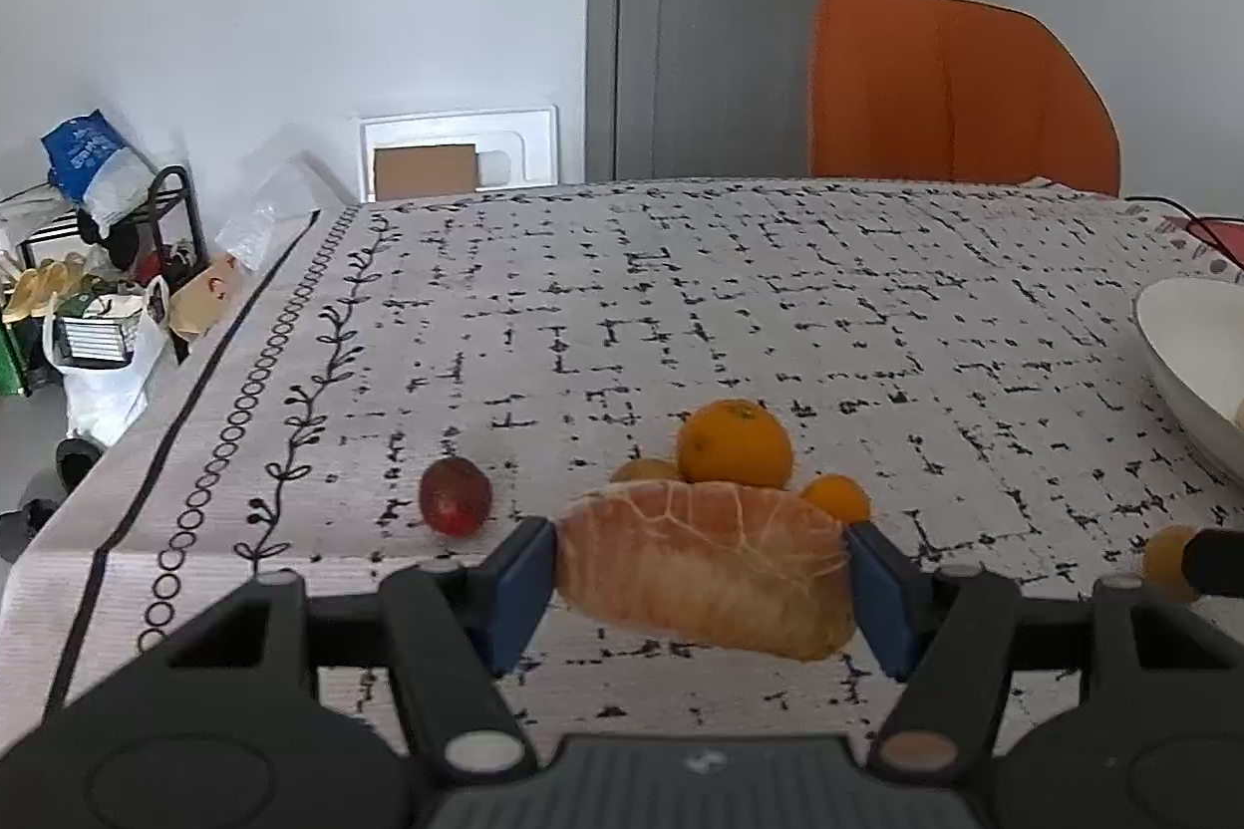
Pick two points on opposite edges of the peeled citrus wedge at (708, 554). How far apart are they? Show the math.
Real size ≈ 3.2 cm
Edges: (693, 643), (720, 484)
Size in the image = √((720 - 693)² + (643 - 484)²) = 161 px
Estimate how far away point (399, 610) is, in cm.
8.5
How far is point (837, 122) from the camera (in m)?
0.72
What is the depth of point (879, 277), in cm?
40.7
